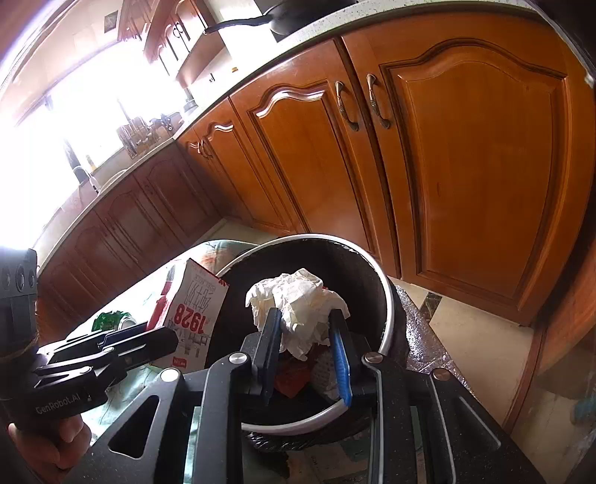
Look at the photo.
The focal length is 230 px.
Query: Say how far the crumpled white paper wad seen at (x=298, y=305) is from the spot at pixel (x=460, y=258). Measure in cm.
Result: 47.6cm or so.
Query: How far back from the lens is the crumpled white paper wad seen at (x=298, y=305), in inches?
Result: The depth is 4.4in.
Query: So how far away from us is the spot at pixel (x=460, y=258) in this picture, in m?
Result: 0.424m from the camera.
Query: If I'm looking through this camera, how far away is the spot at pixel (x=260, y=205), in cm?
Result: Looks like 96.2cm.
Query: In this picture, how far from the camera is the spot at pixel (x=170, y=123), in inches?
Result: It's roughly 51.2in from the lens.
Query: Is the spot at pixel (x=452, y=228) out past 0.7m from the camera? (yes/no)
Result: no
